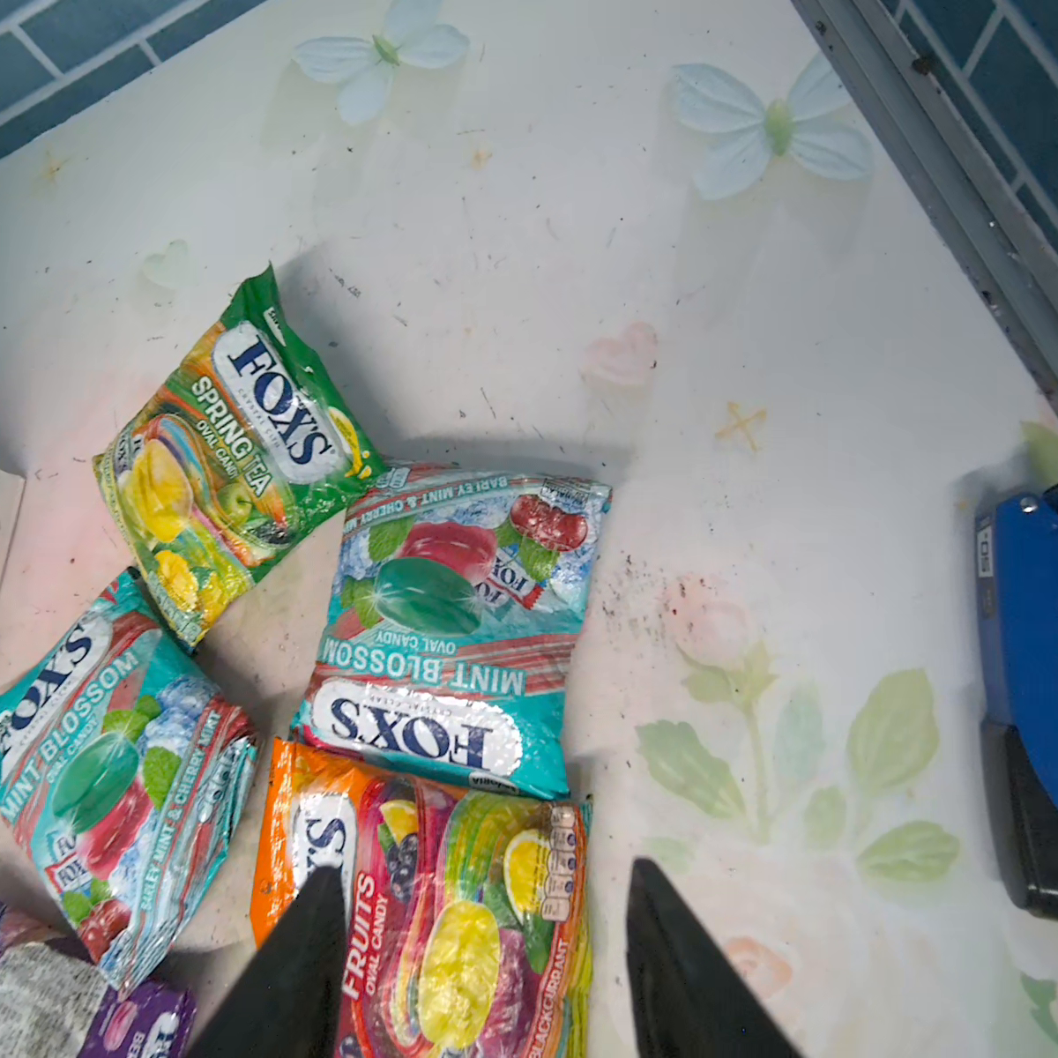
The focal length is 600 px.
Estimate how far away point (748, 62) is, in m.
0.326
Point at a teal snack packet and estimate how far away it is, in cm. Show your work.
Location: (111, 751)
Opposite edges: (35, 668), (207, 886)
Apparent size = sqrt((207 - 35)^2 + (886 - 668)^2) = 278 px
Real size: about 14.3 cm
Distance = focal length * real size / apparent size = 600 * 14.3 / 278 = 30.9 cm
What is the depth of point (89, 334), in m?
0.391
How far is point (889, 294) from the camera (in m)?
0.289
